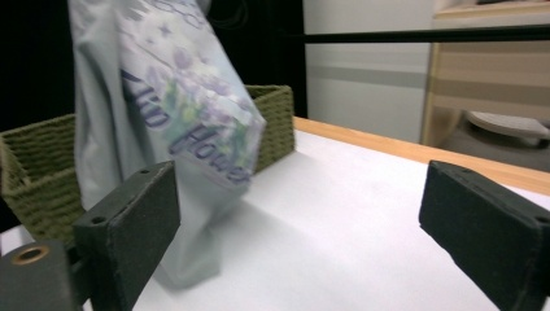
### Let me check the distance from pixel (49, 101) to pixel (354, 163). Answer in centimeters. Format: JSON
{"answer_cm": 74.0}

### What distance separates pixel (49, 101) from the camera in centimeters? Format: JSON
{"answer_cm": 69.2}

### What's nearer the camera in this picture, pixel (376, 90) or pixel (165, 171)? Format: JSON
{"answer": "pixel (165, 171)"}

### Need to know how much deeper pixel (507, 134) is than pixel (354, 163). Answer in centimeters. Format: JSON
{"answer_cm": 102.4}

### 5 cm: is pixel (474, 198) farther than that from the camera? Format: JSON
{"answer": true}

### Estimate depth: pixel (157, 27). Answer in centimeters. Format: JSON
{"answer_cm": 27.0}

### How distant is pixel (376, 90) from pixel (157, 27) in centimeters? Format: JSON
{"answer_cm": 148.3}

